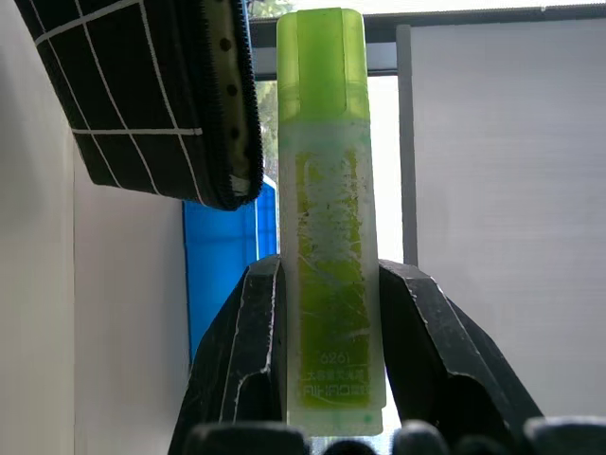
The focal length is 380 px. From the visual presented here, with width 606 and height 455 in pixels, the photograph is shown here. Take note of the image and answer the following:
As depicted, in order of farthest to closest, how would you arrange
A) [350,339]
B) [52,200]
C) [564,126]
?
[564,126] → [52,200] → [350,339]

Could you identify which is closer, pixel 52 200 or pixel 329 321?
pixel 329 321

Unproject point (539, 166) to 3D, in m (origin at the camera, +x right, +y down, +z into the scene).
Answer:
(0.554, -0.139, 0.852)

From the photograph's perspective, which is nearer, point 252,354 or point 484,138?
point 252,354

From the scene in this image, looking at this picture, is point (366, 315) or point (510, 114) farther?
point (510, 114)

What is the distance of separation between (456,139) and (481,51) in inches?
8.49

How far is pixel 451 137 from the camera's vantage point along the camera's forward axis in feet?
2.834

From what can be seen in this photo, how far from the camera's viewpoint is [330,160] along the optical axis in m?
0.091

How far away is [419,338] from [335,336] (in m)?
0.025

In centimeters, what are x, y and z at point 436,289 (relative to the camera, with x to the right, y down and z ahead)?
(2.8, 1.3, 7.7)

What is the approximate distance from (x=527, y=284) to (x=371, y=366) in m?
0.919

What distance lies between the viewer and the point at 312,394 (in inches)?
3.41

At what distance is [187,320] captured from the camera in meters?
0.395

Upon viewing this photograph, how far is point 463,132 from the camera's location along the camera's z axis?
0.862 metres

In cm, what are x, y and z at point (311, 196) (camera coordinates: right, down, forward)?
(0.3, -0.7, 9.0)

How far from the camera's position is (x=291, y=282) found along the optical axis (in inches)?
3.52

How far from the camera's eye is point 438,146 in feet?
2.838

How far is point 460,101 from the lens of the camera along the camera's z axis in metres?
0.864

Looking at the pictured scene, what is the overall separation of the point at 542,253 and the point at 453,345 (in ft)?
3.112

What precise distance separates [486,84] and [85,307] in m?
0.935

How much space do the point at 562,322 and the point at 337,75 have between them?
98.3cm

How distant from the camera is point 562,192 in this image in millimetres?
848

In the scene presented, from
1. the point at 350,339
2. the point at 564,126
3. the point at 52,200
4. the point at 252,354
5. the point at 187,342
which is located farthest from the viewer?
the point at 564,126
